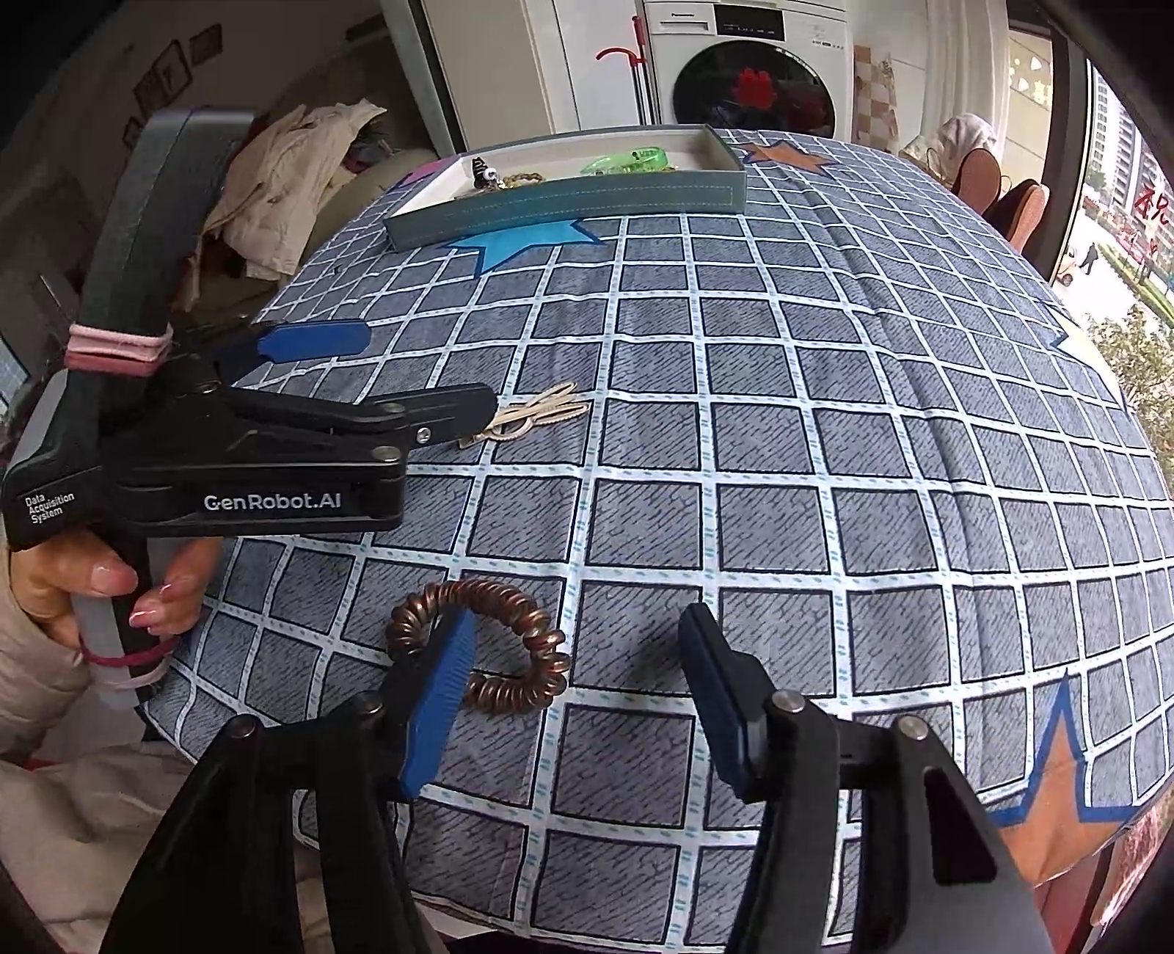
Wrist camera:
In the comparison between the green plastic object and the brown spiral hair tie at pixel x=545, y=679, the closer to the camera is the brown spiral hair tie.
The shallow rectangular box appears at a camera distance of 248mm.
